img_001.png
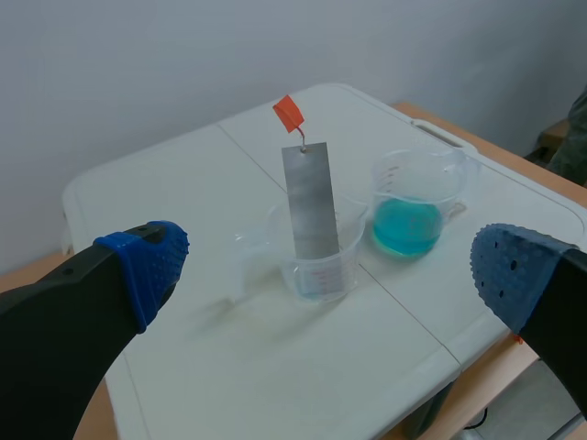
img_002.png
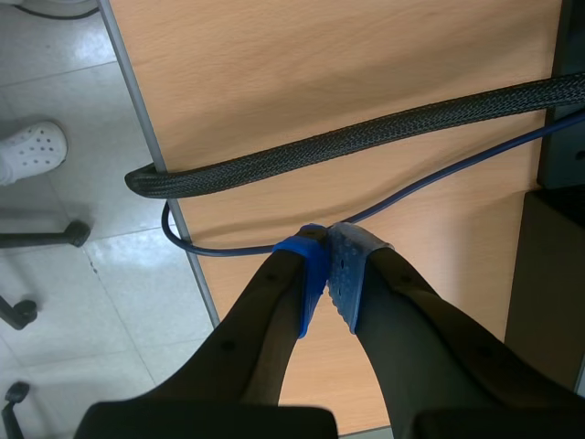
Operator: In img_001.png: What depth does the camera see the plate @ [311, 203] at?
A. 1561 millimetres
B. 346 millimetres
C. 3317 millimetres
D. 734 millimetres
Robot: B.
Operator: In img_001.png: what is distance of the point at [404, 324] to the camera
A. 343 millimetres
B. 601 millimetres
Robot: A.
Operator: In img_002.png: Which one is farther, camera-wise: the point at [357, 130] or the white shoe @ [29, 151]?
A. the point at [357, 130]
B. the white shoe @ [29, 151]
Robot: B.
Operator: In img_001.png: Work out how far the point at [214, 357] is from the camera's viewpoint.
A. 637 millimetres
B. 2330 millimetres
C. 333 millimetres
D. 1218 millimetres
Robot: C.
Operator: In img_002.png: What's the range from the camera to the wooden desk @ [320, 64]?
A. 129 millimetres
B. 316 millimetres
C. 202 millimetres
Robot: C.
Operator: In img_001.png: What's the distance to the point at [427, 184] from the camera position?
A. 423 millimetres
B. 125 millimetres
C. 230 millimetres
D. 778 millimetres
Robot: A.
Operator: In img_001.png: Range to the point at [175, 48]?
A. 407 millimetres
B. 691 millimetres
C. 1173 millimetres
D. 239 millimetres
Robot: B.
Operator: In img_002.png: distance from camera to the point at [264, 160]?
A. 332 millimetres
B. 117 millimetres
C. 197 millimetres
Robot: C.
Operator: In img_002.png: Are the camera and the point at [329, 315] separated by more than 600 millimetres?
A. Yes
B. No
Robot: B.
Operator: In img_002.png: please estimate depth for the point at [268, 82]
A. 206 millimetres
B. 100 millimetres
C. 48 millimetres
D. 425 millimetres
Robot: A.
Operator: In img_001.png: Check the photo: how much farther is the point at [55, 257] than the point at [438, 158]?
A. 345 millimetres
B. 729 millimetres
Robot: A.
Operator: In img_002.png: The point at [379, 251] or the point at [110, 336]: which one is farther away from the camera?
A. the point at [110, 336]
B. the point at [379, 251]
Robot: A.
